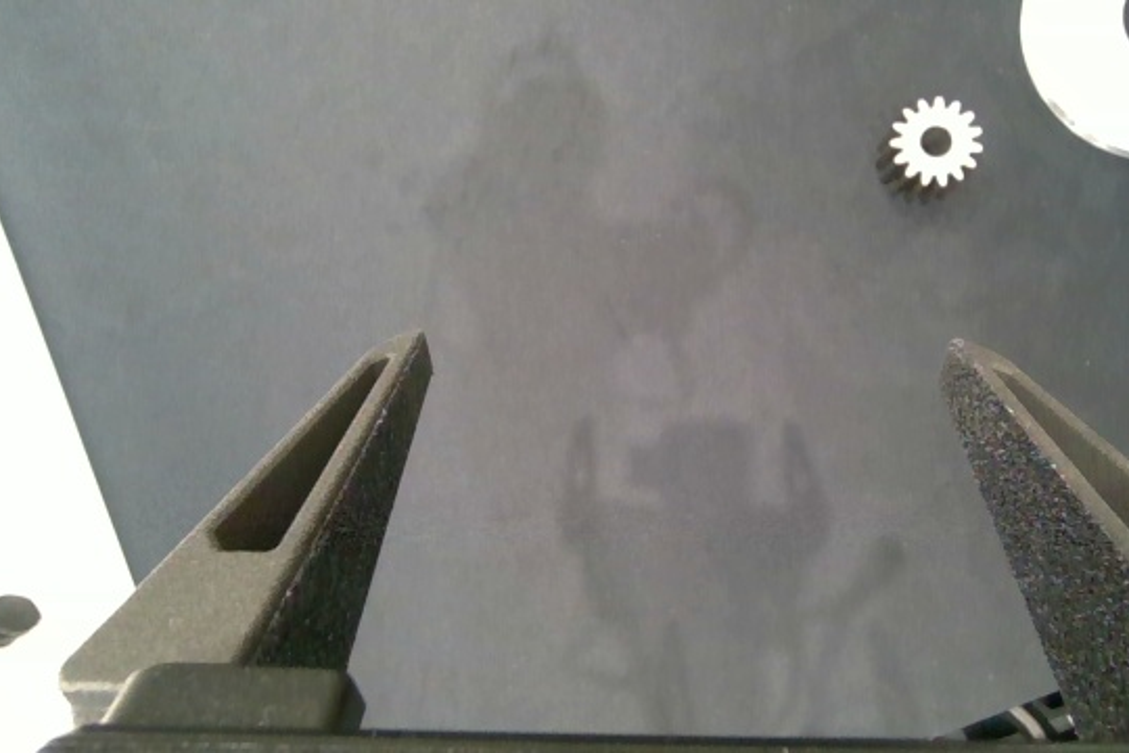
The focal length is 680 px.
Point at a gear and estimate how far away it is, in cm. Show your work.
Location: (933, 145)
Edge pixels: (913, 190), (953, 103)
Span in the image = sqrt((953 - 913)**2 + (190 - 103)**2) = 96 px
True span ~ 4.4 cm
Distance from the camera = focal length * true span / span in the image = 680 * 4.4 / 96 = 31.2 cm
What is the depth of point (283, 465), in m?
0.09
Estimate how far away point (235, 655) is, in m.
0.06
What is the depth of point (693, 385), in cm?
34.8
